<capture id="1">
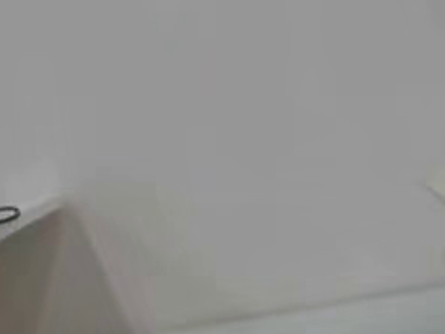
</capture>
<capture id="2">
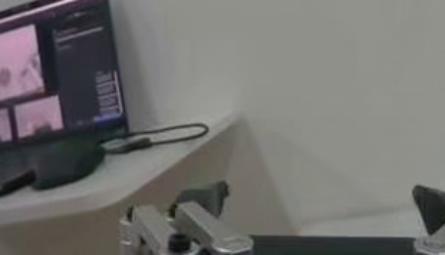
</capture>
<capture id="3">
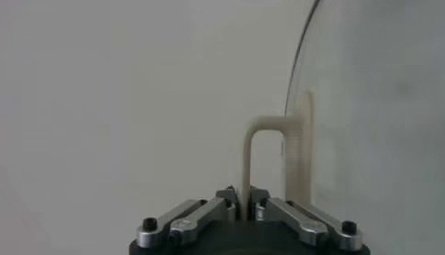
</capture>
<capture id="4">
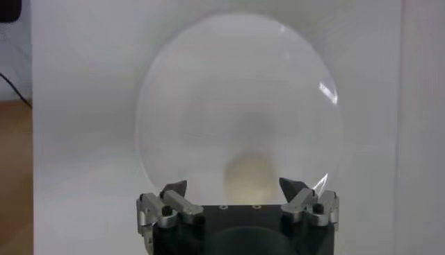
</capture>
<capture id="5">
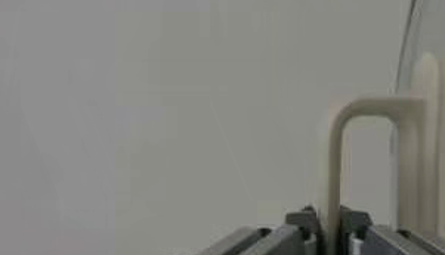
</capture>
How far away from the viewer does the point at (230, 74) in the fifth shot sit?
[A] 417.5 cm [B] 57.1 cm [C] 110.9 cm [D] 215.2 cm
[B] 57.1 cm
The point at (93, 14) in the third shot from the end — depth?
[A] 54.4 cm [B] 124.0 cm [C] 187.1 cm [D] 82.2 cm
[A] 54.4 cm
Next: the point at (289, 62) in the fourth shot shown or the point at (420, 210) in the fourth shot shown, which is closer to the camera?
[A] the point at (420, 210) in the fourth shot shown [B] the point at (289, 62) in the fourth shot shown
[B] the point at (289, 62) in the fourth shot shown
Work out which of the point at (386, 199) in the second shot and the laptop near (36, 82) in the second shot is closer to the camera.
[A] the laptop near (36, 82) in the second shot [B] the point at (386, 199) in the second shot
[B] the point at (386, 199) in the second shot
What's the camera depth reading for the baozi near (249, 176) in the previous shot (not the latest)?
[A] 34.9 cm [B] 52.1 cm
[A] 34.9 cm
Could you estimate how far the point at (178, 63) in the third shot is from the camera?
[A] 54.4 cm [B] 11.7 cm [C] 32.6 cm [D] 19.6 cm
[A] 54.4 cm
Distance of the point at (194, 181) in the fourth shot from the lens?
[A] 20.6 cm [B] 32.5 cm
[B] 32.5 cm
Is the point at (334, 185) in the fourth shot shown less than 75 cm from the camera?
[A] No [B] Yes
[B] Yes
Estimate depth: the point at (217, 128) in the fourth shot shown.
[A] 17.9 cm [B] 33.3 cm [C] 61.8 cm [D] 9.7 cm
[B] 33.3 cm
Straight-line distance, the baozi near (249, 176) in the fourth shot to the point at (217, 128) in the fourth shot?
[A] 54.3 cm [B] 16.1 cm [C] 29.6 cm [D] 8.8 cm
[D] 8.8 cm
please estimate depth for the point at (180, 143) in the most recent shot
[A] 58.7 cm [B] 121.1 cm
[A] 58.7 cm
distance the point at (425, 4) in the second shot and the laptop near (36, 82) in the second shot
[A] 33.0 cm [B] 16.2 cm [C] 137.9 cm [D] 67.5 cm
[D] 67.5 cm
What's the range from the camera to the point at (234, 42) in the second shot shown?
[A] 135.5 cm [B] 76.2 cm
[B] 76.2 cm
